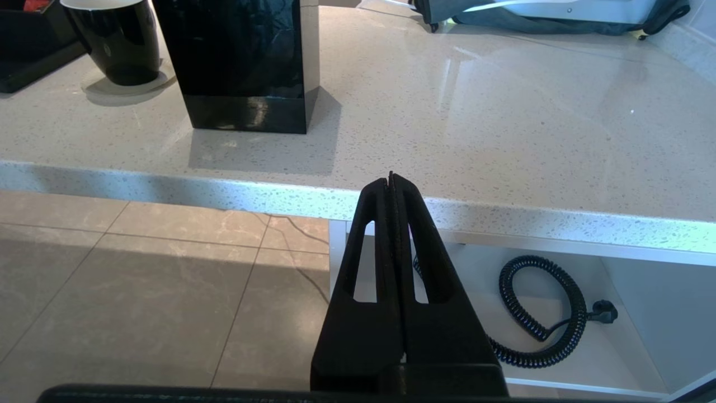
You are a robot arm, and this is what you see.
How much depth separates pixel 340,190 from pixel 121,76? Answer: Around 13.4 centimeters
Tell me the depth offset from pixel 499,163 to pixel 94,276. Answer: Around 78.0 centimeters
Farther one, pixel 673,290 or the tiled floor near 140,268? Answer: The tiled floor near 140,268
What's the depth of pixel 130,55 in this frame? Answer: Around 42.6 centimeters
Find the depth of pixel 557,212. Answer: Around 30.1 centimeters
